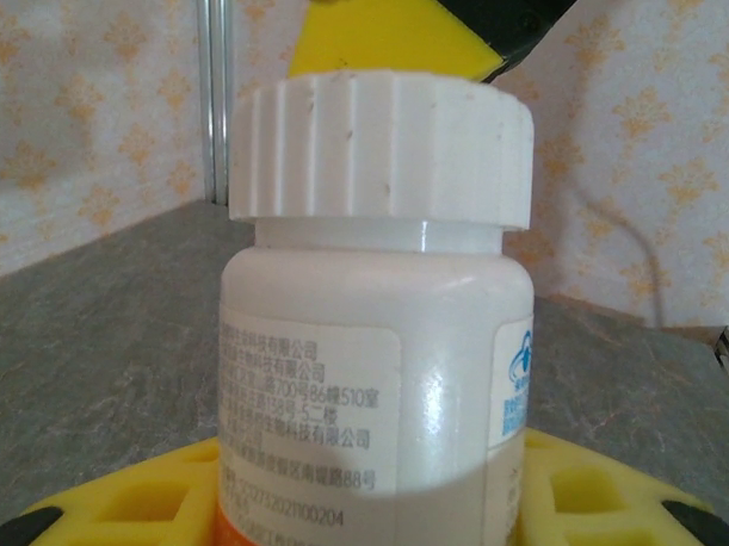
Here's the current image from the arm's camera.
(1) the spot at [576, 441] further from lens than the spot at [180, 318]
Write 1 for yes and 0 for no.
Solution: 0
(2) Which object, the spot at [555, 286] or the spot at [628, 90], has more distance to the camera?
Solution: the spot at [555, 286]
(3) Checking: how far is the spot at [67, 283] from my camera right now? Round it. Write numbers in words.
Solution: nineteen inches
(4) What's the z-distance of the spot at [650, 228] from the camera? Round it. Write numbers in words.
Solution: twenty-two inches
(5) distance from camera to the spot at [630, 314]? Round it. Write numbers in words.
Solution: twenty-four inches
